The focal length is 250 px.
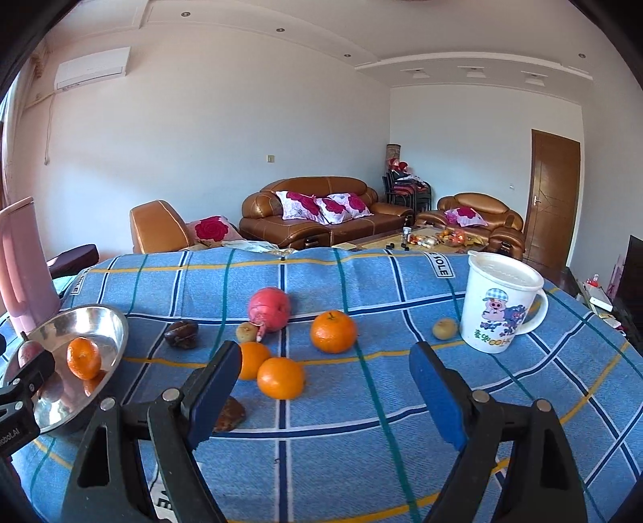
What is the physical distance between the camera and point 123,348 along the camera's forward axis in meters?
0.179

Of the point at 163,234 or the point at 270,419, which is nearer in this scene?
the point at 270,419

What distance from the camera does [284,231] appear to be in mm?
2079

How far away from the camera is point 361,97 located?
324.5 cm

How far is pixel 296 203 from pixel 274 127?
1.105 metres

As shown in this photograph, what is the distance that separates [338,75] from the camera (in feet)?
9.180

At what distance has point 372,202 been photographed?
3.461 metres

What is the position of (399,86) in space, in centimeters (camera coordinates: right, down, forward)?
(141.5, -357.8, 345.4)

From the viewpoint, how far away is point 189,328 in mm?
237

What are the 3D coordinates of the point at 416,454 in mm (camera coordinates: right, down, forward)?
(66, 128, 135)

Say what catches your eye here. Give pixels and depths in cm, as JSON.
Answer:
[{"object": "white cartoon mug", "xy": [500, 305], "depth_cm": 20.7}, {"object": "pink fruit", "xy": [269, 307], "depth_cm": 26.2}]

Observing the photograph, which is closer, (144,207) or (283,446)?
(283,446)

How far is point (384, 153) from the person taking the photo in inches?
157.99

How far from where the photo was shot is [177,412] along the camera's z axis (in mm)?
64

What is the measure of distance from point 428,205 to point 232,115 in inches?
128.32

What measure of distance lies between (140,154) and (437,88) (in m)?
4.506

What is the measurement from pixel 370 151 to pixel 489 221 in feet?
7.325

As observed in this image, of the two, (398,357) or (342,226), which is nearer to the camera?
(398,357)
